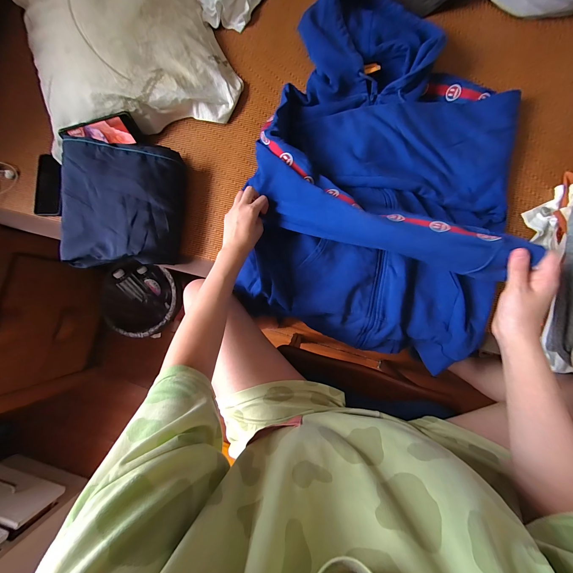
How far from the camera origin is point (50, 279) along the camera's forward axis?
29.22 inches

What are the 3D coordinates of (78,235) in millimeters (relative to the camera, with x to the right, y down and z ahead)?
(-420, -103, 501)

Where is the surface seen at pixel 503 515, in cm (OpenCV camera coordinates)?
(18.1, 19.1, 20.7)

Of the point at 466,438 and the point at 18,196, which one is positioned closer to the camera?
the point at 466,438

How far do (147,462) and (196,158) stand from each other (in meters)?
0.606

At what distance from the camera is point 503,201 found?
1.635ft

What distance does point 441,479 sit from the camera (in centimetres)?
23.8

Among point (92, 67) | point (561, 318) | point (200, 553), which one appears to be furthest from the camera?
point (92, 67)

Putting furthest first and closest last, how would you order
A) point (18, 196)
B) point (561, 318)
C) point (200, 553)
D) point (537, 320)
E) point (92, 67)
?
point (18, 196) → point (92, 67) → point (561, 318) → point (537, 320) → point (200, 553)

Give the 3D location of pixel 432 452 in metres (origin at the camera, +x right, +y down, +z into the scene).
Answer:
(0.161, 0.184, 0.275)

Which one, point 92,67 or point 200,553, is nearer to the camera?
point 200,553

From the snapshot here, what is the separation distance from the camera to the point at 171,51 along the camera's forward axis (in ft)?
1.731

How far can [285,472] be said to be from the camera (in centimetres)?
23.9

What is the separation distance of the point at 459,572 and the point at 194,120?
2.654 feet

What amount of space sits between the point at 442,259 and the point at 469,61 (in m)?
0.485

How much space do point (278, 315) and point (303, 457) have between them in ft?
1.302

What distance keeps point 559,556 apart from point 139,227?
678mm

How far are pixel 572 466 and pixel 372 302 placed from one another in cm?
32.6

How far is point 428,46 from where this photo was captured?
0.476m

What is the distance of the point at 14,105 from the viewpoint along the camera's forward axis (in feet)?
2.208

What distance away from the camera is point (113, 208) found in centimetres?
49.2

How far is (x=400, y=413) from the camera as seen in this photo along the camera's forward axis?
0.556 m

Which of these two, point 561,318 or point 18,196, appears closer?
point 561,318
